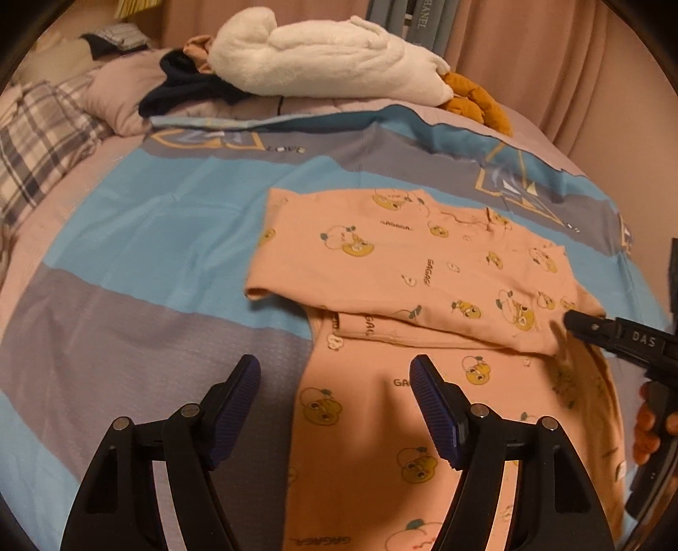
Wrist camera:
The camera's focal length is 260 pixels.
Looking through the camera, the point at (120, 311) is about 0.16 m away.
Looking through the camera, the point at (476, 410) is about 0.07 m away.
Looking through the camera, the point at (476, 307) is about 0.19 m away.
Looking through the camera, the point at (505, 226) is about 0.30 m away.
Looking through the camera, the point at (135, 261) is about 0.19 m away.
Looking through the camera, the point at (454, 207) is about 0.31 m away.
